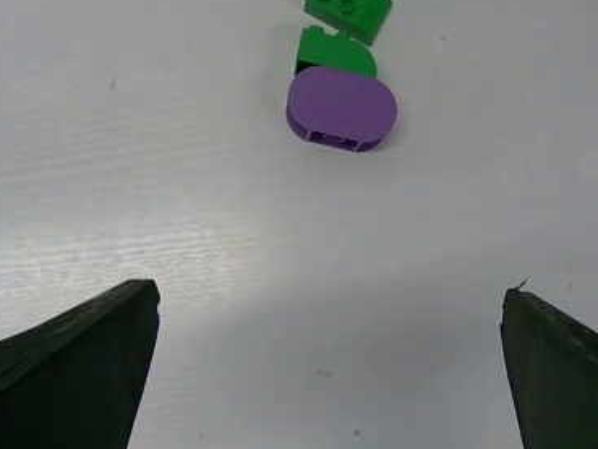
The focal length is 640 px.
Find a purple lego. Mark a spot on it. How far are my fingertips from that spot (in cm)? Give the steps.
Where the fingertips would meet: at (325, 299), depth ~ 14.9 cm
Purple lego: at (342, 109), depth ~ 36.2 cm
Forward = object depth - fingertip depth = 36.2 - 14.9 = 21.3 cm
Right of the fingertips ~ 0.1 cm
Down from the fingertips ~ -8.4 cm
Distance = sqrt(forward**2 + right**2 + down**2) = sqrt(21.3**2 + 0.1**2 + (-8.4)**2) = 22.9 cm
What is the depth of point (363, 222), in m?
0.390
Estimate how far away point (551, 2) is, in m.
0.421
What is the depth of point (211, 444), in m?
0.366
